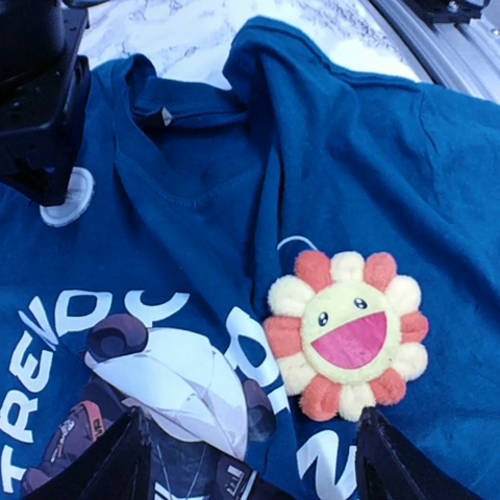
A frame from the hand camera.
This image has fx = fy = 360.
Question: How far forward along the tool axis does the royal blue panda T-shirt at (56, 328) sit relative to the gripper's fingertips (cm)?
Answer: About 4.7 cm.

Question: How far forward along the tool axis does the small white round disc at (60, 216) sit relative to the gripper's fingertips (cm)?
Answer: About 12.1 cm.

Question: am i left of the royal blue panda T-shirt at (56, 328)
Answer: no

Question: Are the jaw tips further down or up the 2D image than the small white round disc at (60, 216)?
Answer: In the 2D image, the jaw tips appear further down.

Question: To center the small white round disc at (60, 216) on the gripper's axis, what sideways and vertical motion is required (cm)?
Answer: It's 11.6 cm to the left and 2.1 cm up.

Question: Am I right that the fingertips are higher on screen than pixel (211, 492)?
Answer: Yes.

